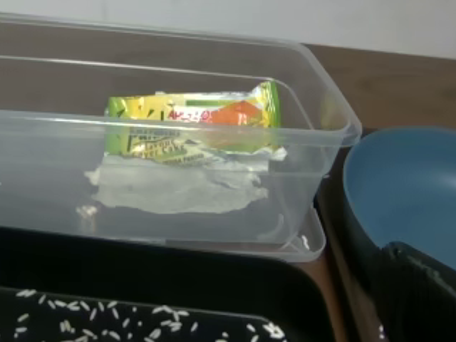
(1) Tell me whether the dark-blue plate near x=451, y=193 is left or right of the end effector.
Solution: Right.
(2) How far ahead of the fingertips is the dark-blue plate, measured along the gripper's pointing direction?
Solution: 0.229 meters.
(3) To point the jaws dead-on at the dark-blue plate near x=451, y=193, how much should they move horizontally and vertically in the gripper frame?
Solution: 0.229 meters right / 0.152 meters down.
